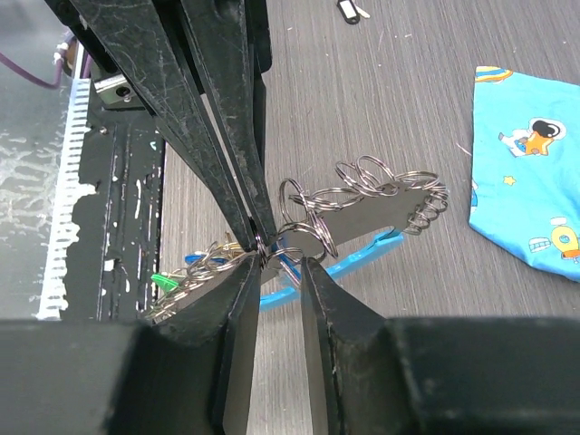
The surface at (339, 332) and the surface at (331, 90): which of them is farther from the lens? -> The surface at (331, 90).
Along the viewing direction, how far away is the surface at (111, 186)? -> 17.0 inches.
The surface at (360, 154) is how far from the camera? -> 17.4 inches.
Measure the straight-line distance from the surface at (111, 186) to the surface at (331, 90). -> 12.0 inches.
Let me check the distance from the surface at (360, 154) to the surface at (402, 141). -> 2.3 inches.
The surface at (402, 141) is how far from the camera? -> 17.6 inches.
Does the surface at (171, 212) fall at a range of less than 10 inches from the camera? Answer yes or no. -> No.
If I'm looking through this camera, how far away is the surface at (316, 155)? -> 17.4 inches.
